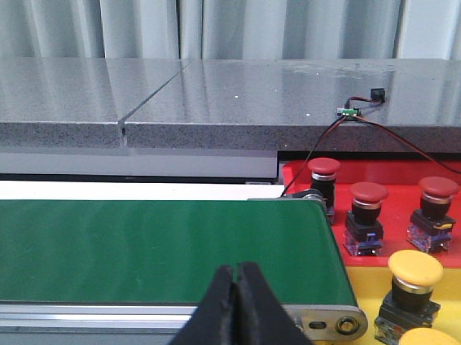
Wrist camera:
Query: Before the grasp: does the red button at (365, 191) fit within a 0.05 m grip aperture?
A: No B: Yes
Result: B: Yes
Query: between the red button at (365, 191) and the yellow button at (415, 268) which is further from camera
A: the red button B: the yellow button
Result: A: the red button
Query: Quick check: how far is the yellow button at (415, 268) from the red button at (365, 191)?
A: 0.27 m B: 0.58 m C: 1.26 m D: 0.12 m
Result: D: 0.12 m
